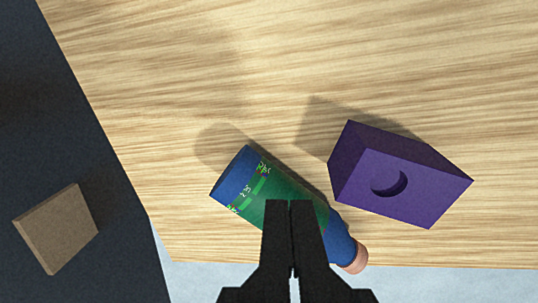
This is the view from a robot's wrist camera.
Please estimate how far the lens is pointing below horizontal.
62 degrees

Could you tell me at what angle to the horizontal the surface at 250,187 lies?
33 degrees

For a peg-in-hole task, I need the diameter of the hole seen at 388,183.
0.022 m

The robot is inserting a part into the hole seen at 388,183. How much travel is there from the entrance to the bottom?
0.005 m

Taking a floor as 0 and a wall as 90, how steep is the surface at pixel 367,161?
0 degrees

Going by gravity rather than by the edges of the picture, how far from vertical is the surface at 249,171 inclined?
36 degrees

